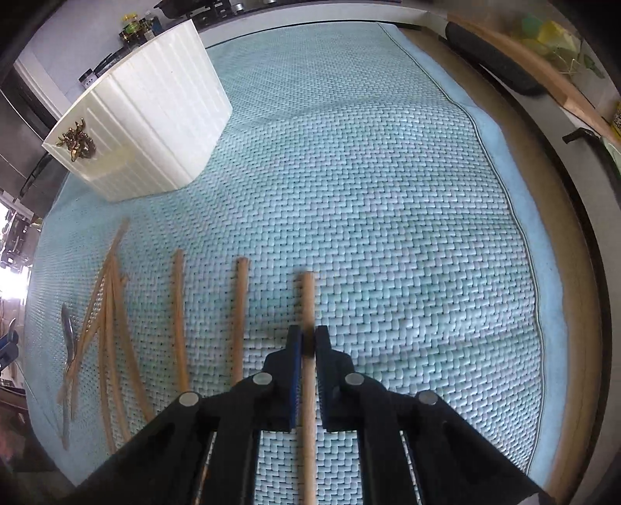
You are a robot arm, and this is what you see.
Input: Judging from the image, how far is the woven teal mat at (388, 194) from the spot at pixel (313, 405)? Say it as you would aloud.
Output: five inches
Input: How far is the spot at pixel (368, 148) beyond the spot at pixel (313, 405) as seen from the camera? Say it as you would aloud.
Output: two inches
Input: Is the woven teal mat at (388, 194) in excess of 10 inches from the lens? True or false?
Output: false
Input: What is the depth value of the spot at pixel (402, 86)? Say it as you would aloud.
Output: eight inches
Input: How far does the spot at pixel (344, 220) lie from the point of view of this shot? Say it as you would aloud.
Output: six inches
